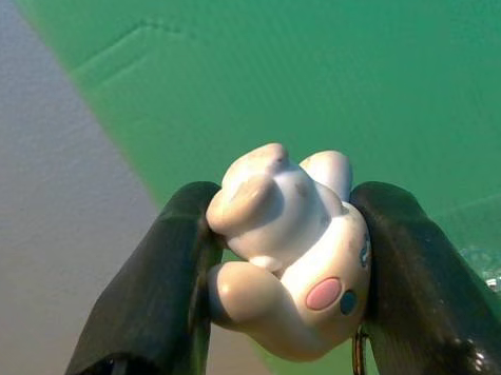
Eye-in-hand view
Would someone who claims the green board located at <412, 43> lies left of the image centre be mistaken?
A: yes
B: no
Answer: A
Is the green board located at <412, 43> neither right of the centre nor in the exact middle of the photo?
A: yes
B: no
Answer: B
